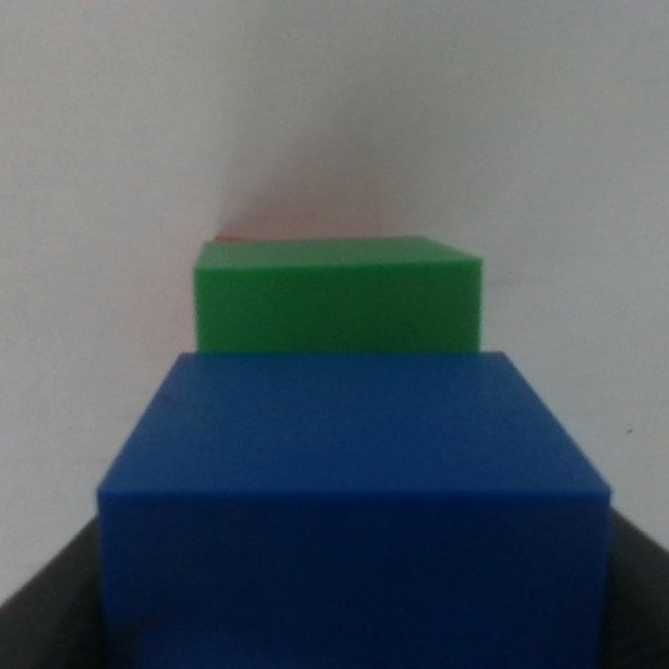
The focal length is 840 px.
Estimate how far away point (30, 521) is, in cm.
24.9
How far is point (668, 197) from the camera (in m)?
0.25
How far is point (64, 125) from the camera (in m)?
0.23
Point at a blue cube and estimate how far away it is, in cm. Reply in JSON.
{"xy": [354, 493], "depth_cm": 9.9}
